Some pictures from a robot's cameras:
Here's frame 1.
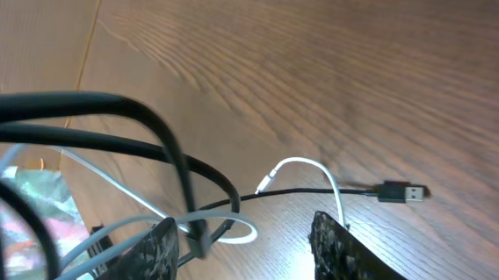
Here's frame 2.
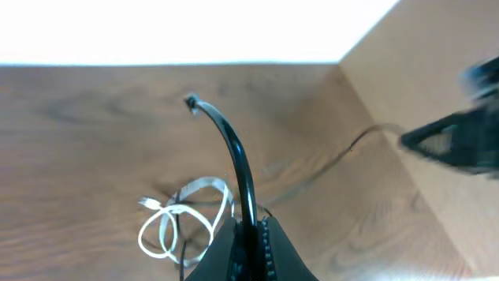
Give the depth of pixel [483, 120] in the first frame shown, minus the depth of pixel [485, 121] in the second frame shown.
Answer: -3.9 cm
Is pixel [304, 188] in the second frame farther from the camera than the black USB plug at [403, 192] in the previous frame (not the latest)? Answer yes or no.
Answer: Yes
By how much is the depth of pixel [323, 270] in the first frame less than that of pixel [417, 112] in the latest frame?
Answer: 70.5 cm
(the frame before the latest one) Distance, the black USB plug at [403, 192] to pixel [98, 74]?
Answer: 71.5 cm
